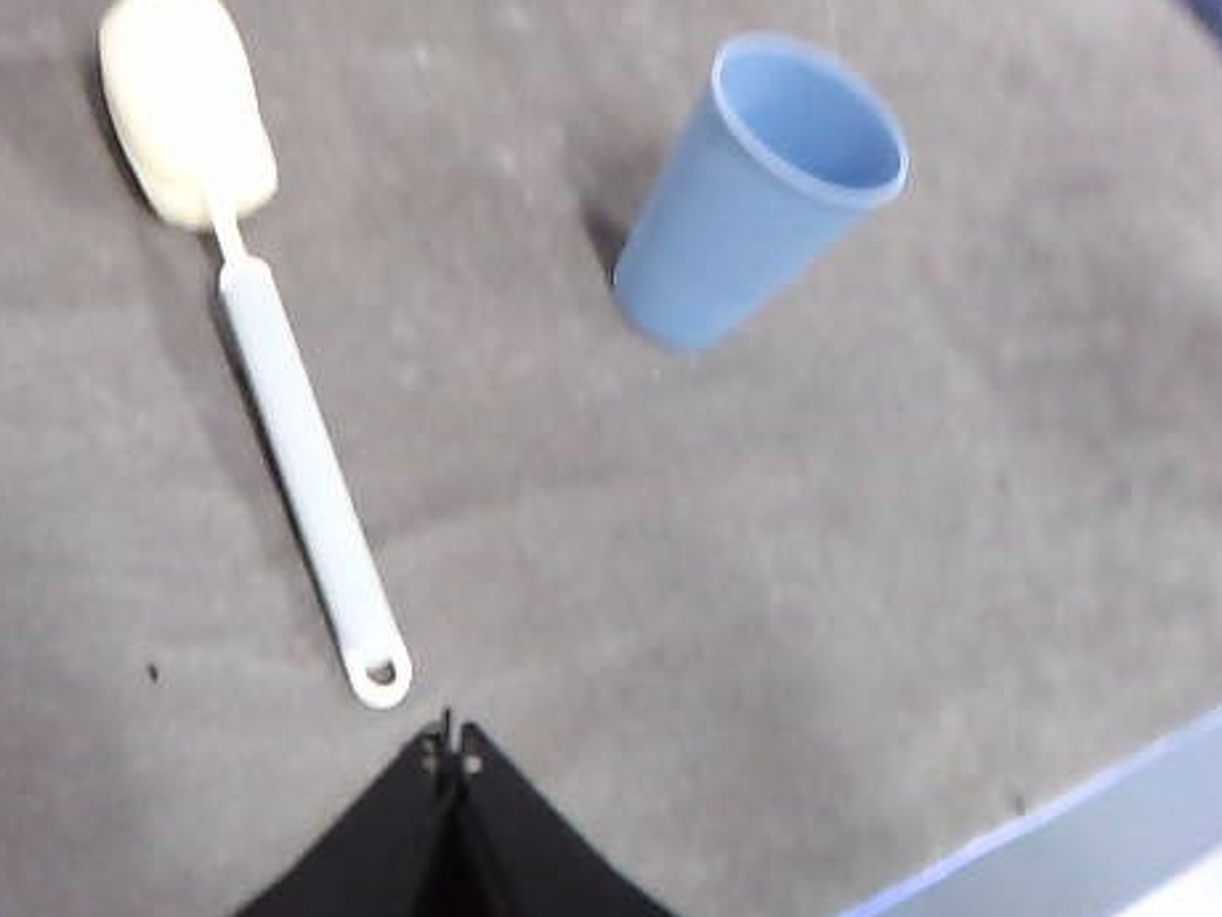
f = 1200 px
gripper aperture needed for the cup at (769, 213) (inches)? 2.6 in
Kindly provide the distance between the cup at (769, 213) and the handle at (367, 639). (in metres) 0.207 m
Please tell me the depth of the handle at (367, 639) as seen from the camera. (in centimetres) 38.5 cm
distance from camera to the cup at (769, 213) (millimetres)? 428 mm
